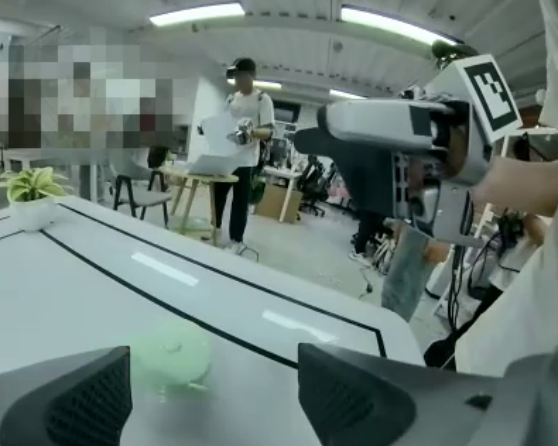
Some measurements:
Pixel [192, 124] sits 4.21 m from the camera.
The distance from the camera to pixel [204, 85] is 4.11 m.
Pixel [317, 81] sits 4.41 m from the camera.
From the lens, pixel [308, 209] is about 4.65 m away.
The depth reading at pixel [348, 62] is 3.51 m.
